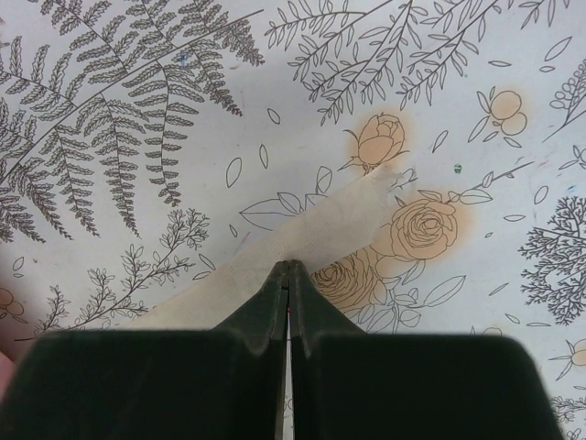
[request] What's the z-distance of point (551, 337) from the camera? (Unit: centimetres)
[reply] Estimated at 15.7 cm.
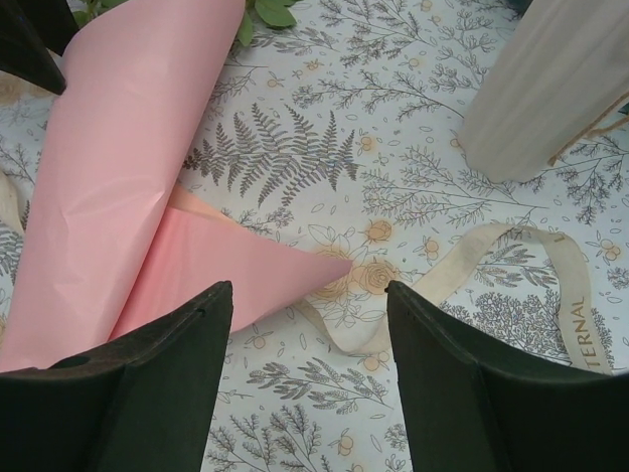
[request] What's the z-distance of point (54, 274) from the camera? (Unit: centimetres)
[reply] Estimated at 27.3 cm.
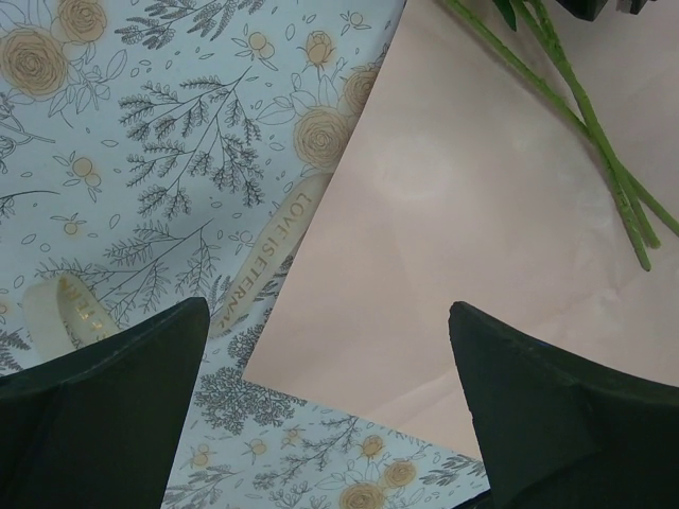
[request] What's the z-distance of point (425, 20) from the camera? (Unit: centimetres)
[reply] Estimated at 26.3 cm.
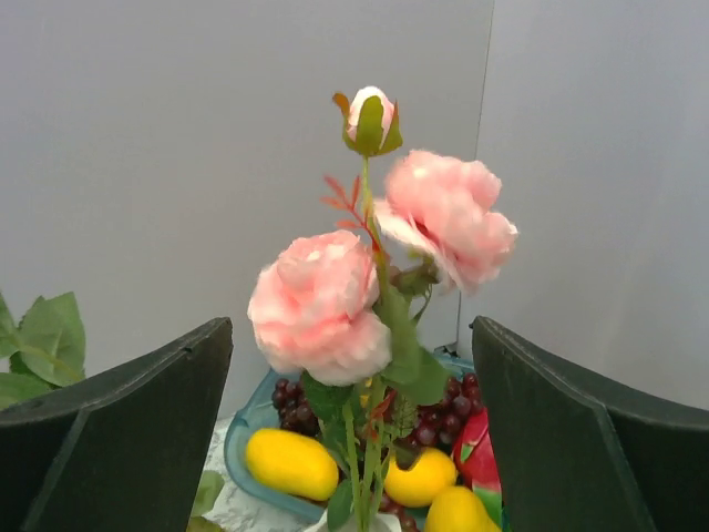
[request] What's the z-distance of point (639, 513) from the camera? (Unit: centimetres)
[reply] Estimated at 6.5 cm.
